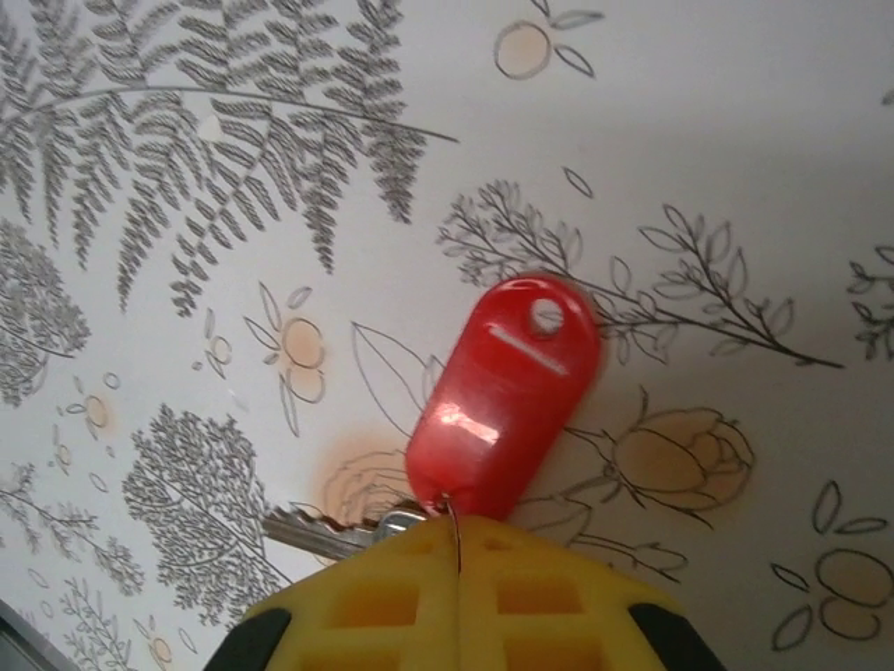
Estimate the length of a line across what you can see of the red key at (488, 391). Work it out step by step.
True size: about 2.2 cm
Opposite edges: (444, 369), (561, 428)
Apparent size = sqrt((561 - 444)^2 + (428 - 369)^2) = 131 px
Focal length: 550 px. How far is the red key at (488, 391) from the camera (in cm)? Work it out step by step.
Depth = focal length * true size / apparent size = 550 * 2.2 / 131 = 9.2 cm
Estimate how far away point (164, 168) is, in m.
0.120
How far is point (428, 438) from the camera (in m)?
0.098
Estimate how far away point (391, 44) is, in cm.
9.0
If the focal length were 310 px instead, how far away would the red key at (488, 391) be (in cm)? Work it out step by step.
Depth = focal length * true size / apparent size = 310 * 2.2 / 131 = 5.2 cm
